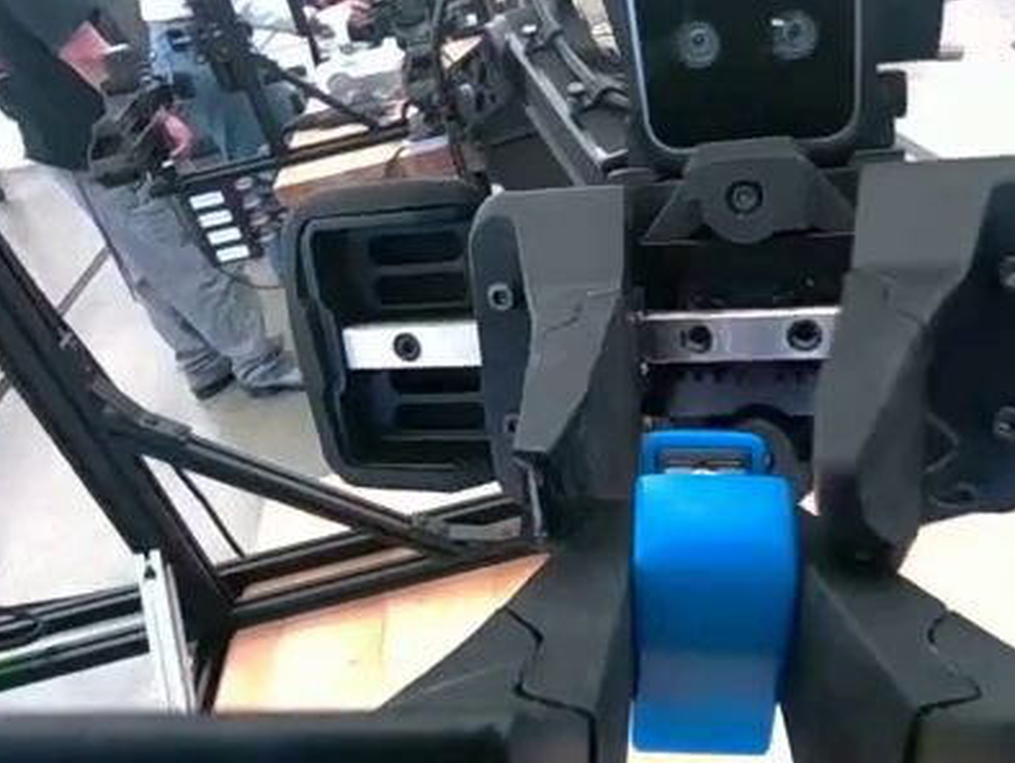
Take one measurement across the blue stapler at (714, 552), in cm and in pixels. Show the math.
Actual size ≈ 3.8 cm
Opposite edges: (714, 431), (714, 753)
Apparent size = 753 - 431 = 322 px
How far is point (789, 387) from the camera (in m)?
0.170
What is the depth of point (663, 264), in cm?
16.9
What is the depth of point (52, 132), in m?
1.830
